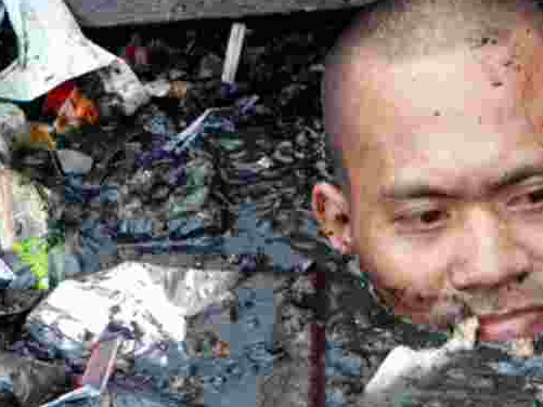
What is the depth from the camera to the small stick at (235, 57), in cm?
594.1
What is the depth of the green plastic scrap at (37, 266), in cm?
524.6
